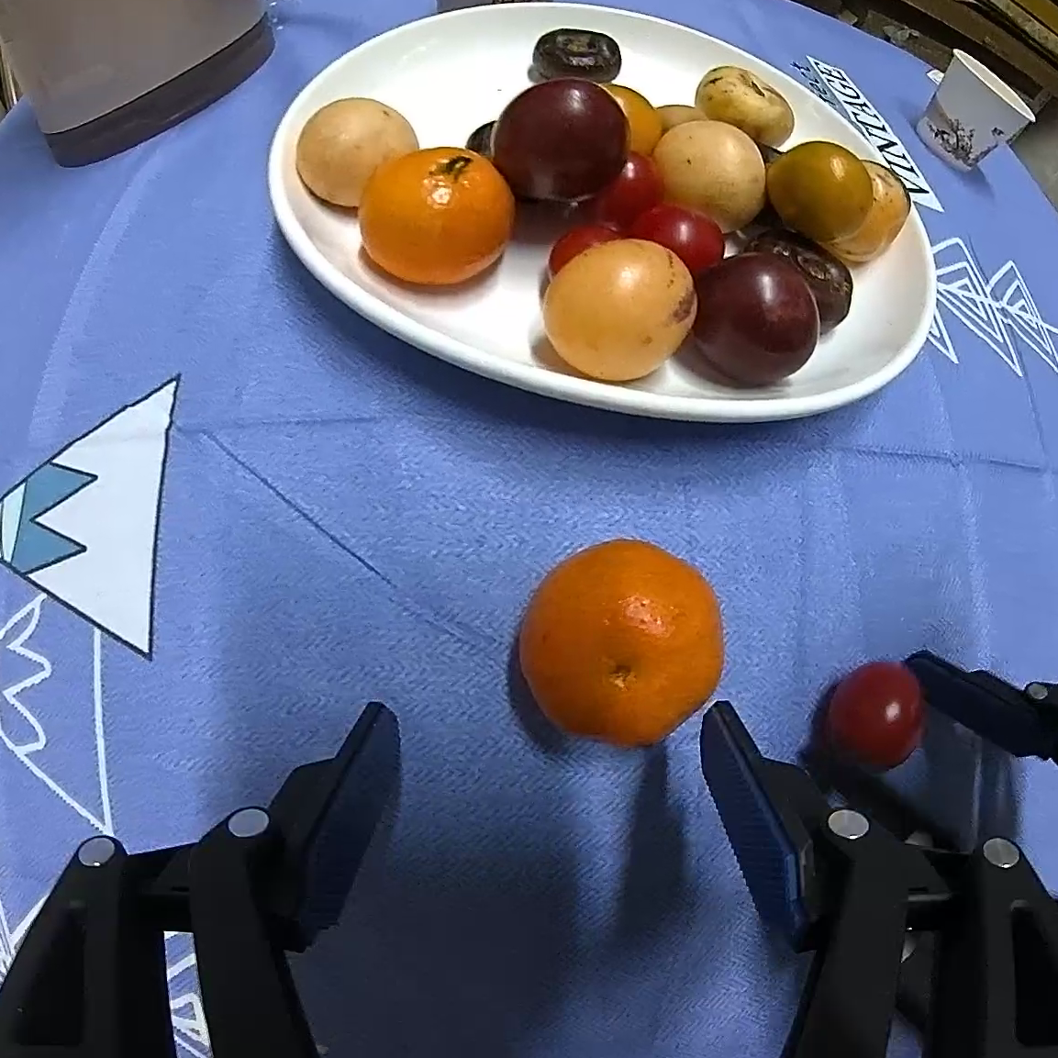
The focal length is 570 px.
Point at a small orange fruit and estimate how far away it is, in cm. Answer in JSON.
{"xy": [622, 628], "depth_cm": 11.4}
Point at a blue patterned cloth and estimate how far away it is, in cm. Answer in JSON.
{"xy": [153, 511], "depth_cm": 14.4}
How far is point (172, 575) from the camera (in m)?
0.142
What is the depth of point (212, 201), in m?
0.169
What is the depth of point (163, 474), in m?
0.147
